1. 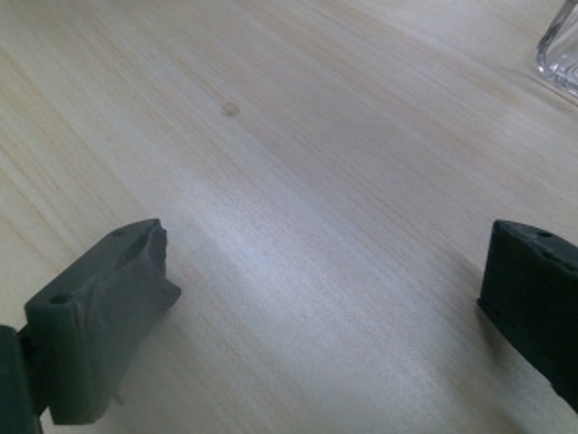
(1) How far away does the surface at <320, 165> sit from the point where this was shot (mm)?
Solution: 122
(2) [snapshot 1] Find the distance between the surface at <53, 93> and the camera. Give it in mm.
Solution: 138
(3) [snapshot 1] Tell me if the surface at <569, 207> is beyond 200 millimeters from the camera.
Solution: No
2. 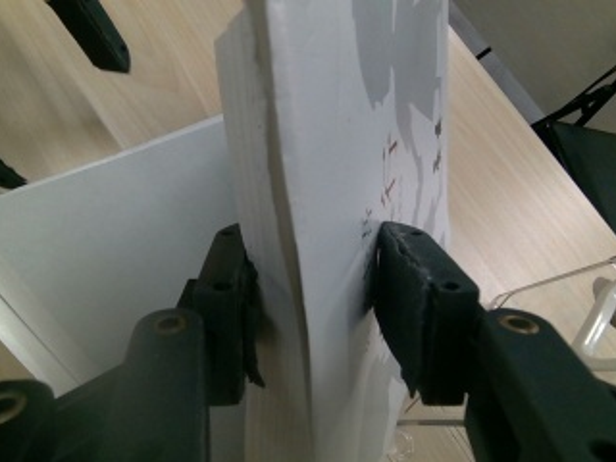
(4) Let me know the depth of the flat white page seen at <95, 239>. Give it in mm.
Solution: 196
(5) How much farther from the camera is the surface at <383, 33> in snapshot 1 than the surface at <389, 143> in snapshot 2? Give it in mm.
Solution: 36
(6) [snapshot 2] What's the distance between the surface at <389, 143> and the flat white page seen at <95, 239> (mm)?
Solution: 152
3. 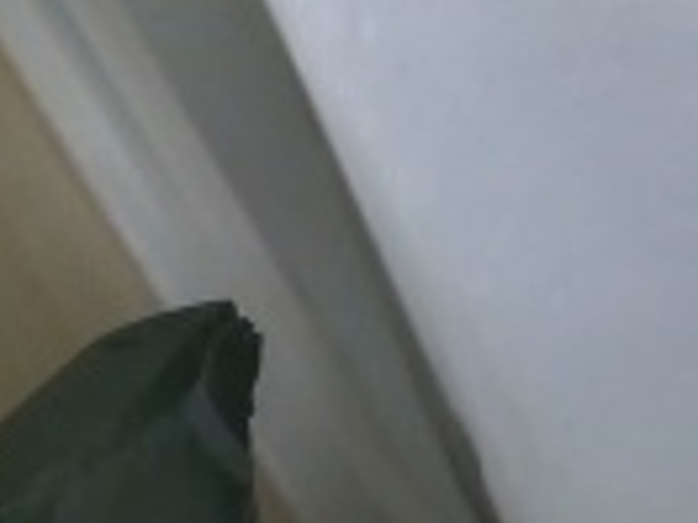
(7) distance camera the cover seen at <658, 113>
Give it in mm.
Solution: 74
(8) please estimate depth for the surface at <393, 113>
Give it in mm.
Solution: 68
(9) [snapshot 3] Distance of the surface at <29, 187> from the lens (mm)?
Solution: 138
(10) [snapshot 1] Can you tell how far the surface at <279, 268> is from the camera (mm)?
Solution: 106
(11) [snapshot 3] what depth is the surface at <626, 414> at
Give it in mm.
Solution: 73
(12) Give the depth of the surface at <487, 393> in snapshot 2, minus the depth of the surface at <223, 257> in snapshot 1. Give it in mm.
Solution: -36
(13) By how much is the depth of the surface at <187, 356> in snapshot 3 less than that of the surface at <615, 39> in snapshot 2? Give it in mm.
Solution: 1172
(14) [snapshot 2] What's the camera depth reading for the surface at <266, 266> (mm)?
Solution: 82
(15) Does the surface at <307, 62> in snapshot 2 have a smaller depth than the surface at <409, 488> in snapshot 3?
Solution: Yes
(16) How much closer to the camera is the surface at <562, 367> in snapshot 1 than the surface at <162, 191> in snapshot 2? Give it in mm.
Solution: 155
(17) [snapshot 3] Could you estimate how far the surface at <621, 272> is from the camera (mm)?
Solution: 73
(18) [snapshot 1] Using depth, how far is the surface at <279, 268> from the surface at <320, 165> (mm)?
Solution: 36
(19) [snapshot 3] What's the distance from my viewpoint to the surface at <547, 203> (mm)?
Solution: 72
